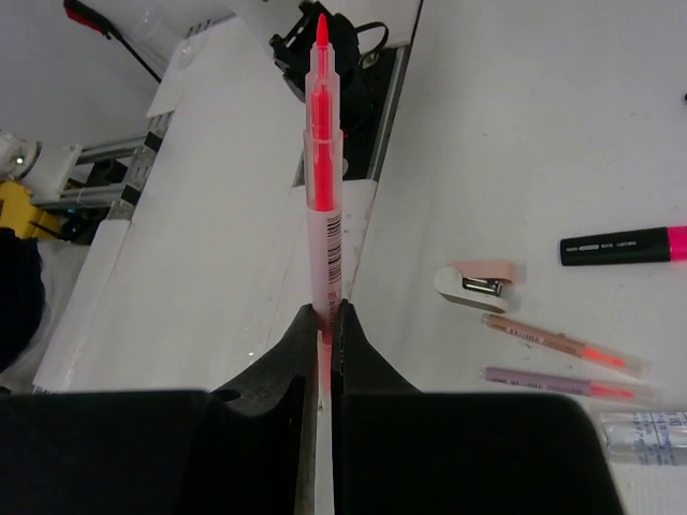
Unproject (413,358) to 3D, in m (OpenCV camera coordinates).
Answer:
(0.063, 0.092, 0.395)

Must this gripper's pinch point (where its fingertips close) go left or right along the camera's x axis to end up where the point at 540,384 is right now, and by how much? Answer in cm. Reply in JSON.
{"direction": "right", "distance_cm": 15.7}

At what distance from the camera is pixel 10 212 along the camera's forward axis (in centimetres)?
208.3

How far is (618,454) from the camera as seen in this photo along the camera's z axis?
0.923 feet

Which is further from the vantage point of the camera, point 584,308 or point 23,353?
point 23,353

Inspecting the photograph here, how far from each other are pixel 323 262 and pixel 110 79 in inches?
53.18

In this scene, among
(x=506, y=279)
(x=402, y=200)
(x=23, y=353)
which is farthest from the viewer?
(x=23, y=353)

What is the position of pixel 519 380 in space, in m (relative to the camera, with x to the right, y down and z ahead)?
(0.138, 0.096, 0.337)

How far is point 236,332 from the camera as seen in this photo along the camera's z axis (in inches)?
20.74

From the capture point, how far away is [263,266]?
54.5 centimetres

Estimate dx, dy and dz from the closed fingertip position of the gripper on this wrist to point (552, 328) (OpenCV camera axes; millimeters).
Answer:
(173, 36, 193)

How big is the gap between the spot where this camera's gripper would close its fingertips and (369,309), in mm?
293

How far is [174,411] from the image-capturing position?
0.108 feet

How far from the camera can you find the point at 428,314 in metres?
0.403

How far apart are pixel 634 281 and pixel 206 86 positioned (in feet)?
2.529

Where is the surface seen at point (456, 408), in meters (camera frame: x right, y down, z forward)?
(0.009, 0.011, 0.033)

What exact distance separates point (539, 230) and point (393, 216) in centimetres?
15.2

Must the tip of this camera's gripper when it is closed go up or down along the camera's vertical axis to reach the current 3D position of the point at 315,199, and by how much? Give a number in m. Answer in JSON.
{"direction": "up", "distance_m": 0.035}

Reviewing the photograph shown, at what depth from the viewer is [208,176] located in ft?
2.254

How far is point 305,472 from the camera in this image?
70 mm

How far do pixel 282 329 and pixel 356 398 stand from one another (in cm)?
46.5

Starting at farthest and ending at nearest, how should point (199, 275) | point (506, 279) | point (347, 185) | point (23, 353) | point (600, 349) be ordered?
point (23, 353)
point (199, 275)
point (347, 185)
point (506, 279)
point (600, 349)

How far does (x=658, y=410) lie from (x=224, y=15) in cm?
98.2

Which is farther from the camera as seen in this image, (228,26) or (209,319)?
(228,26)

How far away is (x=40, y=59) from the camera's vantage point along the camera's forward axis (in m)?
1.129

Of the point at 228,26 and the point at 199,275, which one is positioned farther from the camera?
the point at 228,26

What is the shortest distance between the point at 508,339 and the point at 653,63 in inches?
11.09
